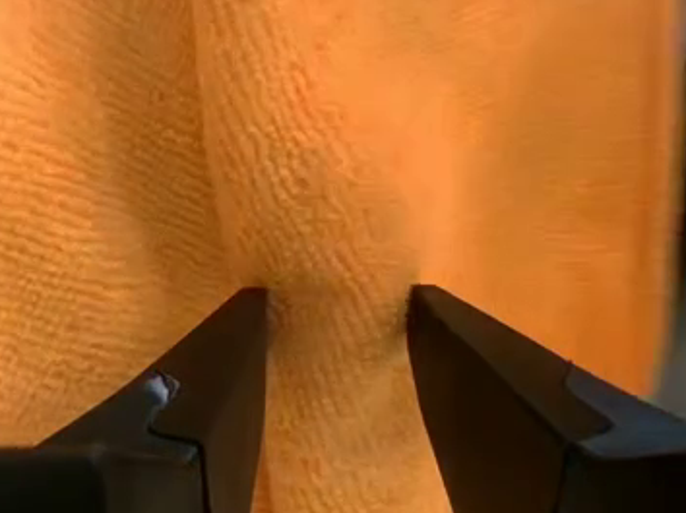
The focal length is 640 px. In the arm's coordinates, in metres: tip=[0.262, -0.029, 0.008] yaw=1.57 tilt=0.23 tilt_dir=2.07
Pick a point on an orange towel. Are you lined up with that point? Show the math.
Orange towel: pixel (187, 84)
Spot straight below the gripper: (354, 320)
Error right in the image ≈ -0.026 m
Error up in the image ≈ 0.039 m
Image right, in the arm's axes = (cos(yaw), sin(yaw)) = (cos(1.57), sin(1.57)) = (0.001, 1.000)
Image up, in the arm's axes = (-sin(yaw), cos(yaw)) = (-1.000, 0.001)
Move = error right × image right + error up × image up = -0.026 × (0.001, 1.000) + 0.039 × (-1.000, 0.001) = (-0.039, -0.026) m
Target = tip + move = (0.262, -0.029) + (-0.039, -0.026) = (0.223, -0.055) m
Length of the move = √((-0.039)² + (-0.026)²) = 0.047 m
Lined up (within 0.02 m)? 0.047 ≥ 0.02, so no
